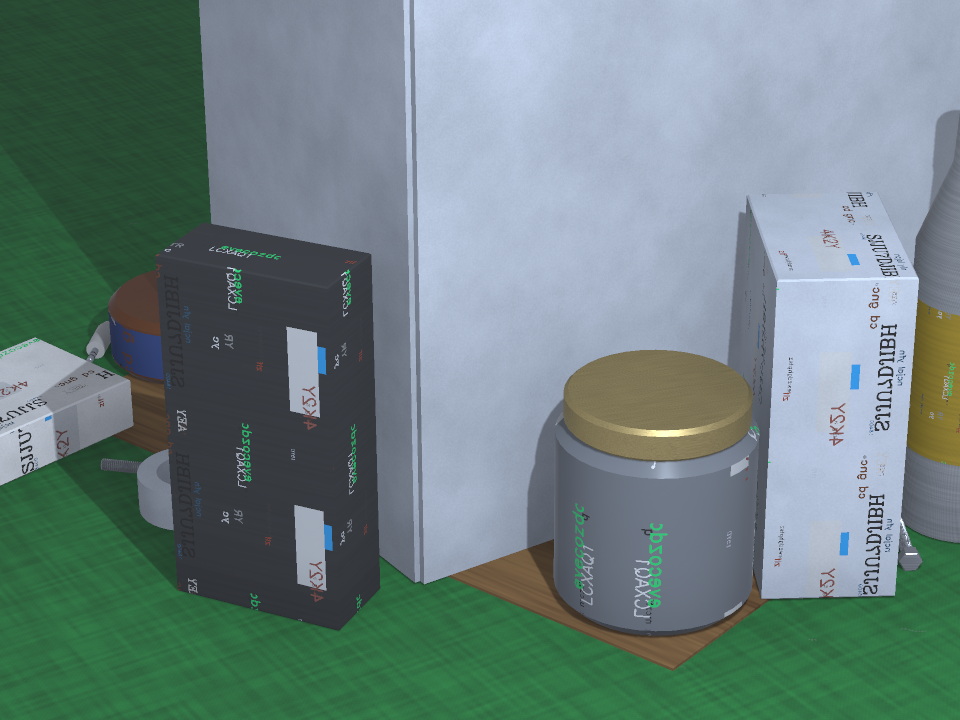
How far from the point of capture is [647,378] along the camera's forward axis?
3.645ft

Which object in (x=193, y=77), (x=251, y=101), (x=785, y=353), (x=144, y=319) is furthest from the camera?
(x=193, y=77)

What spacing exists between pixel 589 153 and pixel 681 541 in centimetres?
17.4

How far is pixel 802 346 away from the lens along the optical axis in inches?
42.64

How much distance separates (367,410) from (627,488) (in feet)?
0.389

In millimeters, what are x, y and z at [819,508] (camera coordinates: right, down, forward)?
(149, 65, 1118)

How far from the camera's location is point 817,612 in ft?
3.709

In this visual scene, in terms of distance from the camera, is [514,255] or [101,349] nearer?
[514,255]

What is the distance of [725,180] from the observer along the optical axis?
1166 mm

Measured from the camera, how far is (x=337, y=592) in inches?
43.68

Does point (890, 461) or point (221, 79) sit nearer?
point (890, 461)

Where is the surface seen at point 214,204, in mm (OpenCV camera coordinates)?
(-128, -75, 1229)

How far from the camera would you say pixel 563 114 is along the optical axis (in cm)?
109.8

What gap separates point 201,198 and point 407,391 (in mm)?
490

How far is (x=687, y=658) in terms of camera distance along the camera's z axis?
1.096 metres

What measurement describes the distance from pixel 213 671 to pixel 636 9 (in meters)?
0.337

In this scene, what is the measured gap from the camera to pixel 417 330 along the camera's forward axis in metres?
1.098
